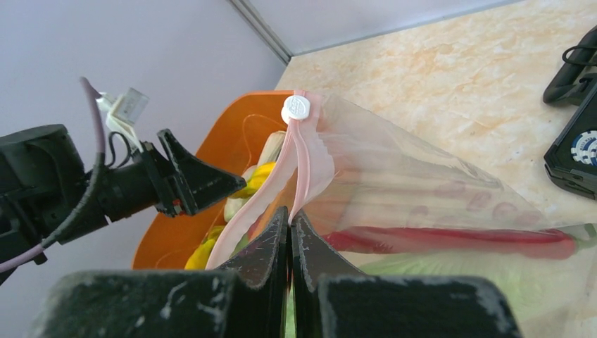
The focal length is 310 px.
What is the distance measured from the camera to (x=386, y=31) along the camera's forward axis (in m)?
0.71

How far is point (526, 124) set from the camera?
0.40m

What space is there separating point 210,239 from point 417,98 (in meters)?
0.45

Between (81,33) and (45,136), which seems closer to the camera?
(45,136)

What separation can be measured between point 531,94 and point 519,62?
0.07 metres

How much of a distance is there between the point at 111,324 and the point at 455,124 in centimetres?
51.0

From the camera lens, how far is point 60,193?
29.2 centimetres

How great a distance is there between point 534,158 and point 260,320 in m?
0.44

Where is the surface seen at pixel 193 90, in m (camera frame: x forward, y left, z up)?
(0.767, 0.266, 0.204)

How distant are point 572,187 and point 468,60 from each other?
0.28 meters

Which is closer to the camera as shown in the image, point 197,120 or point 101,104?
point 101,104

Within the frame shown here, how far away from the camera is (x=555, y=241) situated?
0.29 metres

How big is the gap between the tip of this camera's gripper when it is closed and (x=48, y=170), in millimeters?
267

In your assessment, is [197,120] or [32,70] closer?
[32,70]

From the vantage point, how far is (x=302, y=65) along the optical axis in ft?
2.76

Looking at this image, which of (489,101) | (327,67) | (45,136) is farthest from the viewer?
(327,67)

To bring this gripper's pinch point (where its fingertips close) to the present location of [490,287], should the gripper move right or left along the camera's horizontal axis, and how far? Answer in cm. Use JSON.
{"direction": "right", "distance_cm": 2.5}

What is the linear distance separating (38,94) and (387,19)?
72.4cm

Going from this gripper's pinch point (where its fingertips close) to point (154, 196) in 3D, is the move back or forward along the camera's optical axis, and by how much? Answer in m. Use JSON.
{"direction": "forward", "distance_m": 0.182}

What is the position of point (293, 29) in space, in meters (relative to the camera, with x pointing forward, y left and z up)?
(0.838, 0.015, 0.390)

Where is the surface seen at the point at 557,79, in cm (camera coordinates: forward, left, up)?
(38.5, -33.2, 11.8)

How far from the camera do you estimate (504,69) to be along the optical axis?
1.501ft

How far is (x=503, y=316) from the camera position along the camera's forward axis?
1.22 inches

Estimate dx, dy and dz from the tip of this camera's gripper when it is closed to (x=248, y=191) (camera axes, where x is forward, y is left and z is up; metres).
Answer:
(0.375, 0.082, -0.014)

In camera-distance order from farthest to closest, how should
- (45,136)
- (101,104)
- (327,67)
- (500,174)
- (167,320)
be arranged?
1. (327,67)
2. (500,174)
3. (101,104)
4. (45,136)
5. (167,320)

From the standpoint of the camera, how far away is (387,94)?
582 millimetres

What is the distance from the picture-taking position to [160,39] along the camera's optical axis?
70.4cm
